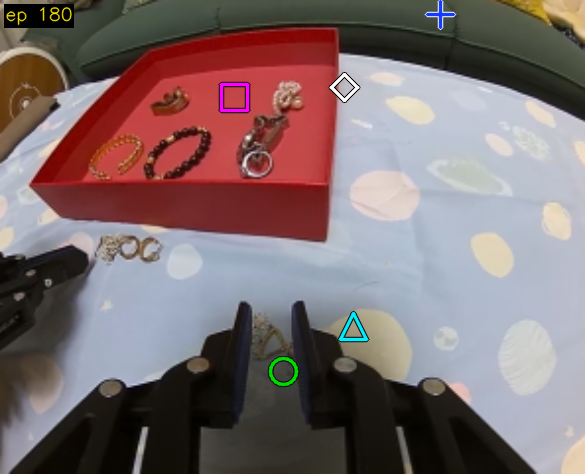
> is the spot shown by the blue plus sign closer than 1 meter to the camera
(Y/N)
Y
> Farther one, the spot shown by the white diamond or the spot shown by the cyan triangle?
The spot shown by the white diamond
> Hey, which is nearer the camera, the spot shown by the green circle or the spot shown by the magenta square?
The spot shown by the green circle
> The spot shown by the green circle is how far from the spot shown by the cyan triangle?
0.042 meters
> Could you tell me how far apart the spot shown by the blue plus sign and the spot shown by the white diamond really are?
0.667 meters
